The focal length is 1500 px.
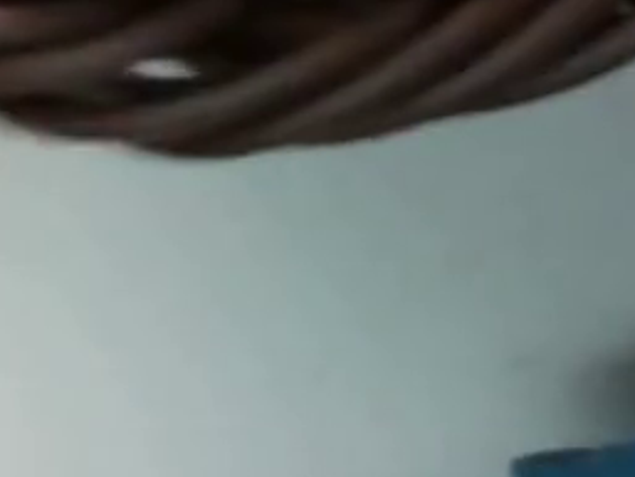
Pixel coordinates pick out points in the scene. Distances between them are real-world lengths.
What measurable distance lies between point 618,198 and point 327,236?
3.1 centimetres

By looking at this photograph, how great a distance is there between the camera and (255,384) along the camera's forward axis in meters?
0.163

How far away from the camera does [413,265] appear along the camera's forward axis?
0.527ft

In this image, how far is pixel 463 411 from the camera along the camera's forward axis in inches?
6.39

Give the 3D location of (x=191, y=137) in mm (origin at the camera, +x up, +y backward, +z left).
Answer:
(7, -102, 8)

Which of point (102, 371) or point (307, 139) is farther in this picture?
point (102, 371)

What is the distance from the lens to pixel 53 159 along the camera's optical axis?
0.160m

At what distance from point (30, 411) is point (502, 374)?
2.03 inches

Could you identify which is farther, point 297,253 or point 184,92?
point 297,253

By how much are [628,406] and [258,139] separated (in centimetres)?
7.5

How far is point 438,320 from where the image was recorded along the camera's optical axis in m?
0.161

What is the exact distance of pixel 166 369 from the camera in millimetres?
163

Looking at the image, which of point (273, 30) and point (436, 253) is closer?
point (273, 30)

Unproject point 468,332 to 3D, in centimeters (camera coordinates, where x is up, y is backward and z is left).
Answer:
(-1.0, -16.1, -1.6)

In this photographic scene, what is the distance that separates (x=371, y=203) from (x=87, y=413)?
39 millimetres

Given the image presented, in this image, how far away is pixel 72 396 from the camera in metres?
0.163

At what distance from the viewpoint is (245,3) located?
0.098 metres

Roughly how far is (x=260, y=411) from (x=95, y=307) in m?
0.021

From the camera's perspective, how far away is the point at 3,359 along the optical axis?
16.3 cm

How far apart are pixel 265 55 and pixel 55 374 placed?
0.073 m

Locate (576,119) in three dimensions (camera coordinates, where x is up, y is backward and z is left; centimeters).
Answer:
(1.2, -15.8, -2.7)
